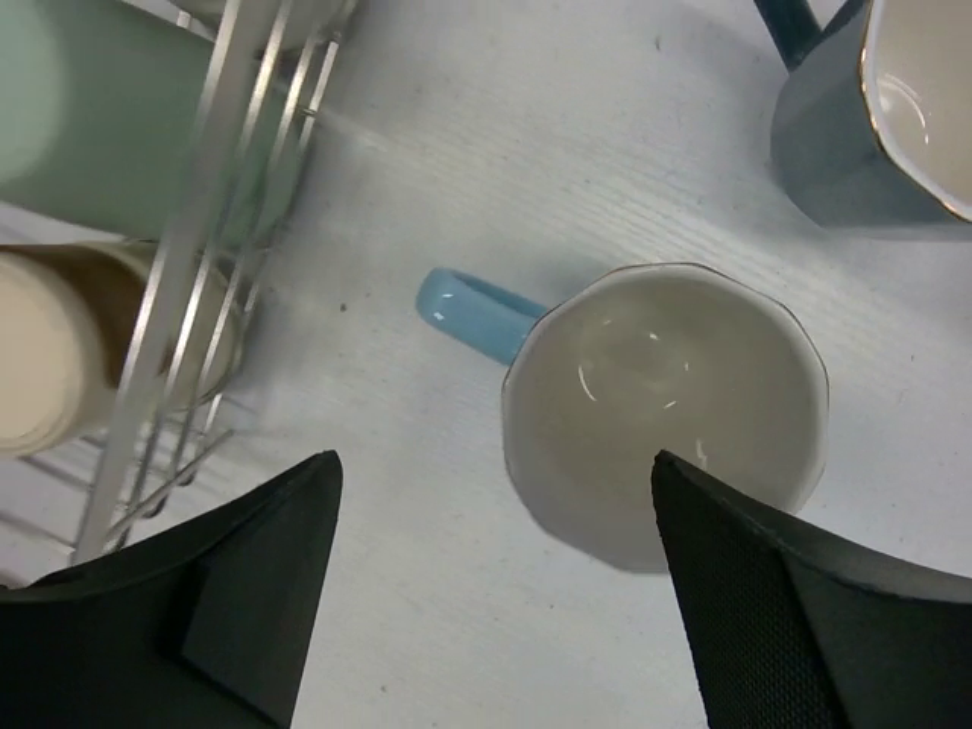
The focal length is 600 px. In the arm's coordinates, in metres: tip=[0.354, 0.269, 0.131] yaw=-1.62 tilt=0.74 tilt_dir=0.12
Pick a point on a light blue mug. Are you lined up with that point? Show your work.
Light blue mug: pixel (673, 357)
Where the gripper would land if it went straight down: (498, 435)
Gap right in the image ≈ 0.059 m
Gap up in the image ≈ 0.010 m
Image right, in the arm's axes = (cos(yaw), sin(yaw)) = (cos(-1.62), sin(-1.62)) = (-0.049, -0.999)
Image up, in the arm's axes = (-sin(yaw), cos(yaw)) = (0.999, -0.049)
Move = gap right × image right + gap up × image up = 0.059 × (-0.049, -0.999) + 0.010 × (0.999, -0.049) = (0.007, -0.059) m
Goal = tip + move = (0.354, 0.269) + (0.007, -0.059) = (0.361, 0.210) m
Length of the move = √(0.007² + (-0.059)²) = 0.059 m
Lined up (within 0.02 m)? 0.059 ≥ 0.02, so no
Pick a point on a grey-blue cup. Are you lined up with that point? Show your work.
Grey-blue cup: pixel (872, 120)
Where the gripper would land if it went straight down: (498, 435)
Gap right in the image ≈ 0.087 m
Gap up in the image ≈ 0.077 m
Image right, in the arm's axes = (cos(yaw), sin(yaw)) = (cos(-1.62), sin(-1.62)) = (-0.049, -0.999)
Image up, in the arm's axes = (-sin(yaw), cos(yaw)) = (0.999, -0.049)
Move = gap right × image right + gap up × image up = 0.087 × (-0.049, -0.999) + 0.077 × (0.999, -0.049) = (0.073, -0.091) m
Goal = tip + move = (0.354, 0.269) + (0.073, -0.091) = (0.427, 0.178) m
Length of the move = √(0.073² + (-0.091)²) = 0.117 m
Lined up (within 0.02 m)? 0.117 ≥ 0.02, so no
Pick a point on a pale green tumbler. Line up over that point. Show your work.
Pale green tumbler: pixel (102, 79)
Where the gripper would land if it went straight down: (498, 435)
Gap right in the image ≈ -0.099 m
Gap up in the image ≈ 0.090 m
Image right, in the arm's axes = (cos(yaw), sin(yaw)) = (cos(-1.62), sin(-1.62)) = (-0.049, -0.999)
Image up, in the arm's axes = (-sin(yaw), cos(yaw)) = (0.999, -0.049)
Move = gap right × image right + gap up × image up = -0.099 × (-0.049, -0.999) + 0.090 × (0.999, -0.049) = (0.095, 0.094) m
Goal = tip + move = (0.354, 0.269) + (0.095, 0.094) = (0.449, 0.363) m
Length of the move = √(0.095² + 0.094²) = 0.134 m
Lined up already (within 0.02 m)? 0.134 ≥ 0.02, so no
